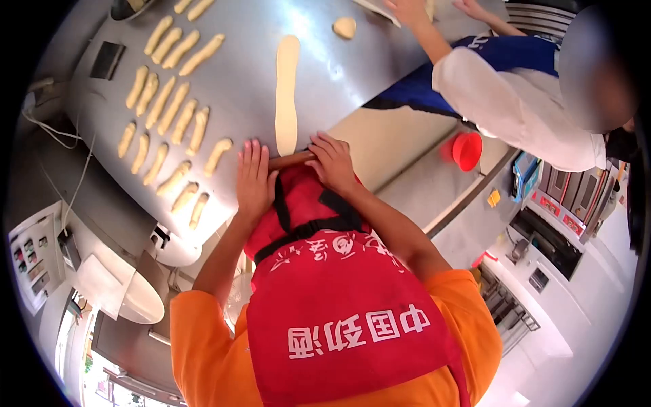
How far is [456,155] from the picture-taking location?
1356 mm

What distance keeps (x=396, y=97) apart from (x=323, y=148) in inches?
15.44

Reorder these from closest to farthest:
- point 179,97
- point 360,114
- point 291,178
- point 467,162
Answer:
point 179,97 < point 291,178 < point 360,114 < point 467,162

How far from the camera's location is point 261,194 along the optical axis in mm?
456

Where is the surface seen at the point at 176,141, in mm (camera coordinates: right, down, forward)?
(-365, -148, 397)

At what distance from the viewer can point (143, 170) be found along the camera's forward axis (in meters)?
0.39

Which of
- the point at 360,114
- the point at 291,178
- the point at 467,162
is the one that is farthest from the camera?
the point at 467,162

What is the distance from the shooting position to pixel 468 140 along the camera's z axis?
1.34m

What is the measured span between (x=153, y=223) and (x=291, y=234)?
0.50 m

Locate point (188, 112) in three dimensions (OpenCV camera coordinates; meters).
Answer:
(-0.313, -0.204, 0.365)

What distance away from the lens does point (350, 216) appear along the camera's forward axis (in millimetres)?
466

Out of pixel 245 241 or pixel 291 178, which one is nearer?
pixel 245 241

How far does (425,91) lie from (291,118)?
17.01 inches

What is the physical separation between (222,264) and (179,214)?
0.23 m

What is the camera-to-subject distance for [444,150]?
55.26 inches

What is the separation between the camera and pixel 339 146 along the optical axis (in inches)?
19.33

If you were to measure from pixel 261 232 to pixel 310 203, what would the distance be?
13.1cm

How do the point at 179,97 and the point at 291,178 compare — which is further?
the point at 291,178

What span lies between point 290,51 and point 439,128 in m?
1.38

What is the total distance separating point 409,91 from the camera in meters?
0.57

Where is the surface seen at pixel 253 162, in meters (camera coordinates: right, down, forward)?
(-0.167, -0.090, 0.456)

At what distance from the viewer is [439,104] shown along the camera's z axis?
1.816ft

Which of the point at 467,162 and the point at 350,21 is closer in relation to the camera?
the point at 350,21
